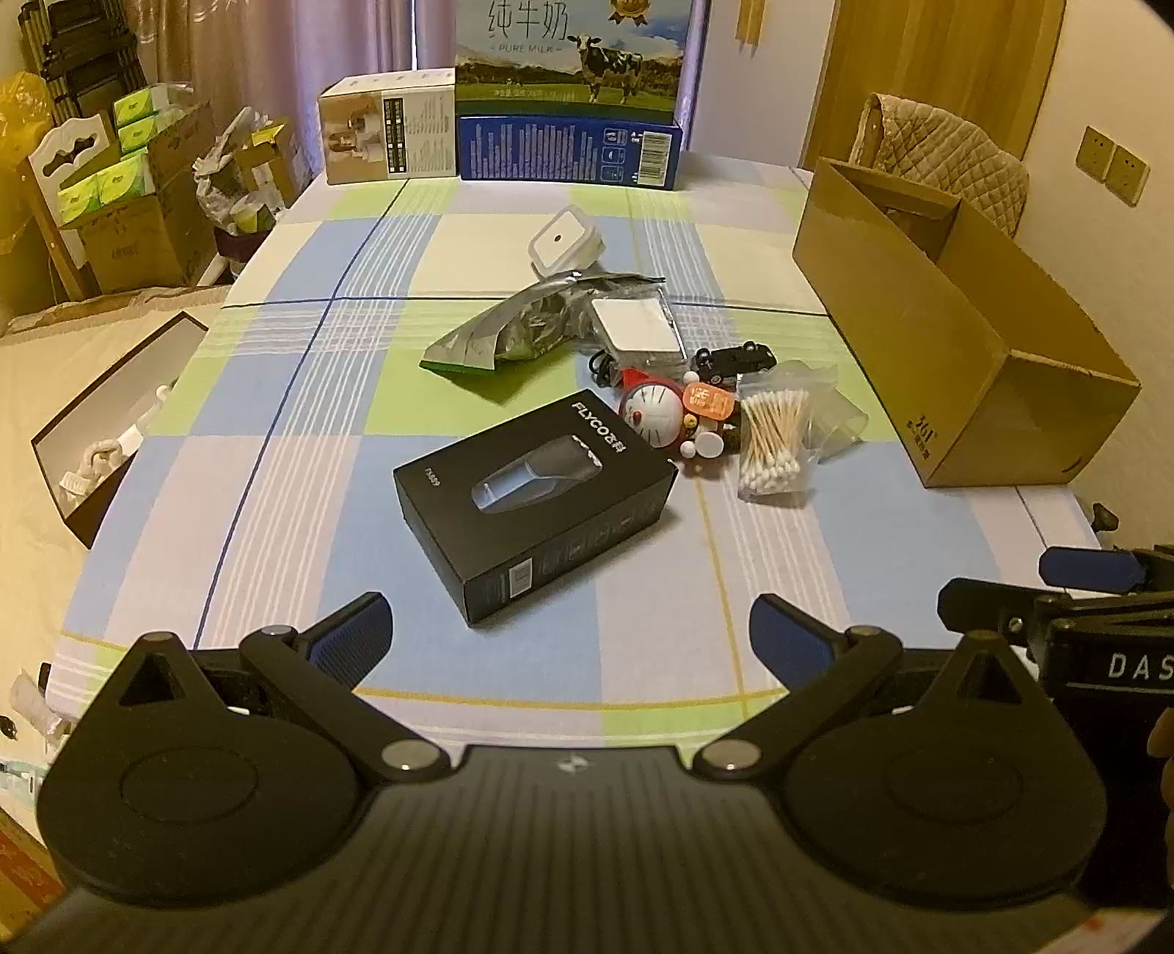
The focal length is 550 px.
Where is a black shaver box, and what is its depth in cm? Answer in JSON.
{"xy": [535, 505], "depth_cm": 27.1}
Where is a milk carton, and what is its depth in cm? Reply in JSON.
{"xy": [579, 58], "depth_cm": 52.3}
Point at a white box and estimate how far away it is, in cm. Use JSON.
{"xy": [388, 132], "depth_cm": 58.9}
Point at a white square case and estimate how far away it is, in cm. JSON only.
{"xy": [638, 330], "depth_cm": 38.5}
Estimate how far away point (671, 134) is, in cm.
59.7
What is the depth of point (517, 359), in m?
0.417
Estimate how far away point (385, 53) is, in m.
1.226
